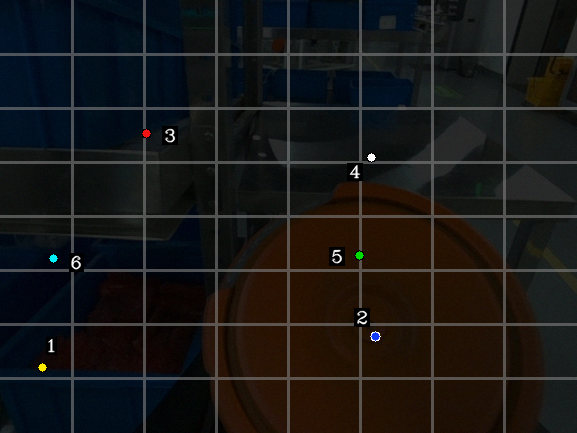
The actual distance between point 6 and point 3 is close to 69.5 cm.
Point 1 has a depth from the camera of 76.0 cm.
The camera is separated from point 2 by 6.5 cm.
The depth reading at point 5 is 6.6 cm.
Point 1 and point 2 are 88.2 cm apart.
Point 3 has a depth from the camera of 60.5 cm.
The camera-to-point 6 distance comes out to 110.1 cm.
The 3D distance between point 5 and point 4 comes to 80.4 cm.
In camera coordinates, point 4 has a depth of 84.5 cm.
